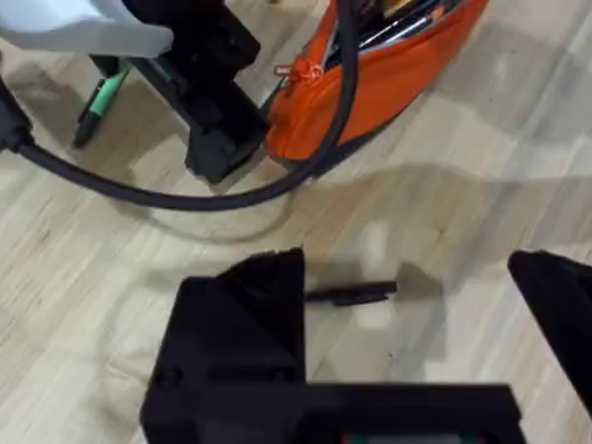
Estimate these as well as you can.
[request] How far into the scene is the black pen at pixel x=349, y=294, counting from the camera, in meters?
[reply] 0.364
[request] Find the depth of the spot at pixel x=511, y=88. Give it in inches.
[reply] 16.8
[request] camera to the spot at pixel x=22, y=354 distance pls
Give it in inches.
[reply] 13.3
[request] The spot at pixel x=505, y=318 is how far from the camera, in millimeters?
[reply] 380
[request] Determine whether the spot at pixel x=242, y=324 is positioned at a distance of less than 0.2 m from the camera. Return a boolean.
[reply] True
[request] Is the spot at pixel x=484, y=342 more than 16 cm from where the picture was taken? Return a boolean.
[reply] True
